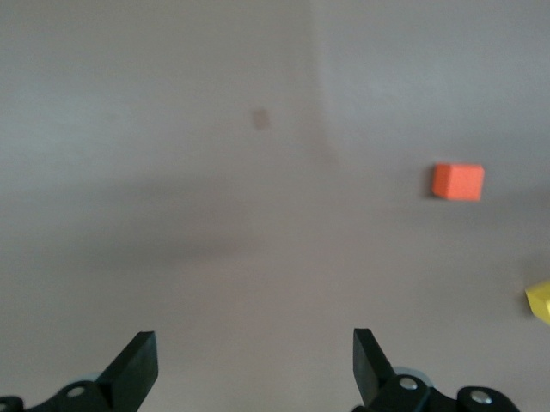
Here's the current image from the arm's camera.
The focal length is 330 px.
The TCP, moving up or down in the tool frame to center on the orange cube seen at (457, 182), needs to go 0.07 m up.
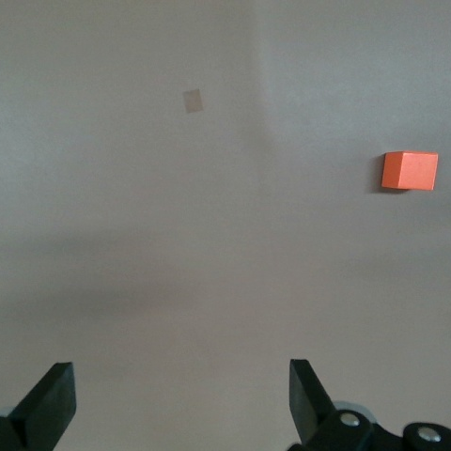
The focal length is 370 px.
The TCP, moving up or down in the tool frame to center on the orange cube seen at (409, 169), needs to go 0.11 m up.
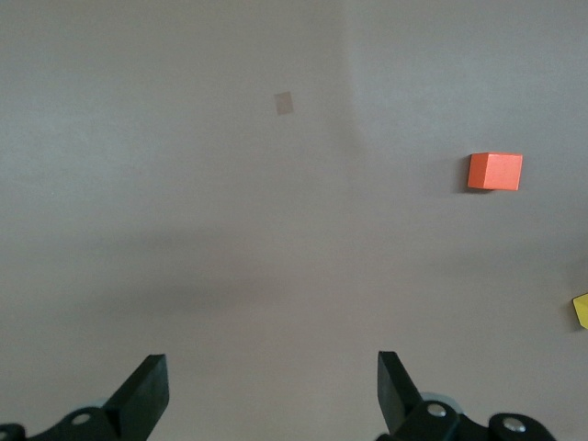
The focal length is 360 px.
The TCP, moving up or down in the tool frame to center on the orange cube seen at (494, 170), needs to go 0.11 m up.
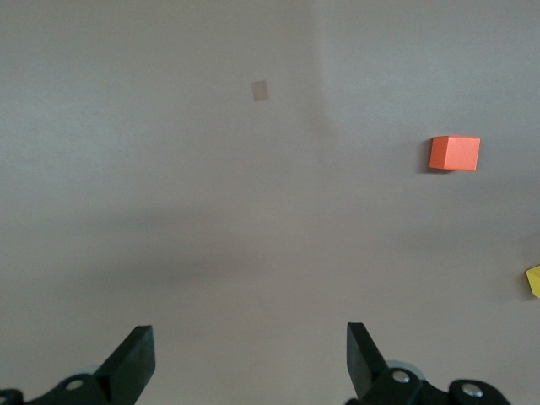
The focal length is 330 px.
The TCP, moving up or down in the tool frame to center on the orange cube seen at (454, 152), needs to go 0.11 m up.
